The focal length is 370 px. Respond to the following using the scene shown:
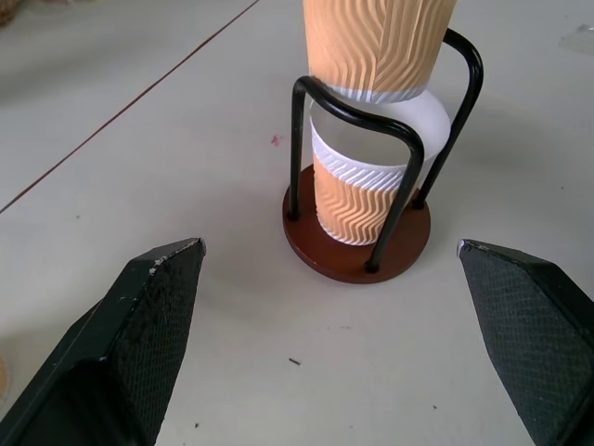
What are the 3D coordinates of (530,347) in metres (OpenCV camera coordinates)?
(0.047, 0.025, 0.072)

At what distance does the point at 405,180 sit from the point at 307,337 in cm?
10.5

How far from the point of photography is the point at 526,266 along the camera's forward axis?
0.074 meters

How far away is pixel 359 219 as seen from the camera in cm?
19.9

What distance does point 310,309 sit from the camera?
8.52 inches

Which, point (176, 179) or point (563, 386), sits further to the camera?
point (176, 179)

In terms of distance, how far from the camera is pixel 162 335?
72 millimetres

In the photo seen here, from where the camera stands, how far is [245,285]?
22.2cm

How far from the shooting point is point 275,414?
0.185m

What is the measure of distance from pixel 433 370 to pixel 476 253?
13.5 cm

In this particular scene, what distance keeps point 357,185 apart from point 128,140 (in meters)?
0.199

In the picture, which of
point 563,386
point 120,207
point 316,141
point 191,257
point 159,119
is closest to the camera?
point 563,386

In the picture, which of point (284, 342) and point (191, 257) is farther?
point (284, 342)

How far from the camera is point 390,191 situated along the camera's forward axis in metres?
0.177

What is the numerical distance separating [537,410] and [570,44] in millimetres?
459

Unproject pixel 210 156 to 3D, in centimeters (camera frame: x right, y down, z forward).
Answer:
(-6.4, -5.1, 27.6)

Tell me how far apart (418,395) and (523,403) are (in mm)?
132

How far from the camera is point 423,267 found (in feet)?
0.766

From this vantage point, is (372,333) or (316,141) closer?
(316,141)

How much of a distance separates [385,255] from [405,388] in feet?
0.250

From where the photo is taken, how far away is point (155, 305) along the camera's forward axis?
0.069m

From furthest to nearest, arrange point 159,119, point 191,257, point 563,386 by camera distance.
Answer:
point 159,119, point 191,257, point 563,386

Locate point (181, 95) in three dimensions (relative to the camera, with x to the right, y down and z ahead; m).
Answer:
(-0.098, -0.111, 0.313)
